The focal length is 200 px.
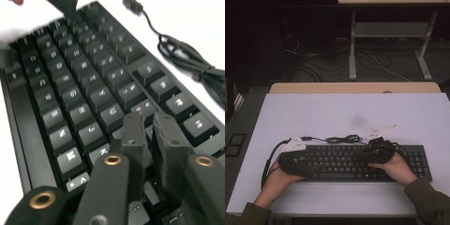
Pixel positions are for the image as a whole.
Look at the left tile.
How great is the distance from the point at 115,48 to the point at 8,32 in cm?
17.0

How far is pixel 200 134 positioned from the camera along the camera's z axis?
116 millimetres

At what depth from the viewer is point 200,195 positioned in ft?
0.181

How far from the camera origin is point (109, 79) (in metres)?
0.159

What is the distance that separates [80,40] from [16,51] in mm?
71

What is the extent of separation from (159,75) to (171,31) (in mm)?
85

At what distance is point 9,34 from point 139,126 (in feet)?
0.838

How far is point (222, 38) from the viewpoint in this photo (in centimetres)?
18.7

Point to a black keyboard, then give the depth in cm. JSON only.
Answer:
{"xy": [82, 94], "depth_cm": 16.5}

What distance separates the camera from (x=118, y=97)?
0.151 metres

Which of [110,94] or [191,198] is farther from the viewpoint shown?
[110,94]

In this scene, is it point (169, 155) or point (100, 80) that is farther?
point (100, 80)

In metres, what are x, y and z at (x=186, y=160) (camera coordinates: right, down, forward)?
(0.025, 0.017, 0.068)

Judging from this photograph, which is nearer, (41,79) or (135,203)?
(135,203)

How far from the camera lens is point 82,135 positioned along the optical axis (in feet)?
0.452

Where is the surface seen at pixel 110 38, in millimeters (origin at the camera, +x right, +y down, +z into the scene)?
(-2, -68, 188)

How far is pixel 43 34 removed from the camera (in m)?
0.220

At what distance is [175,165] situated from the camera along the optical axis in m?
0.069
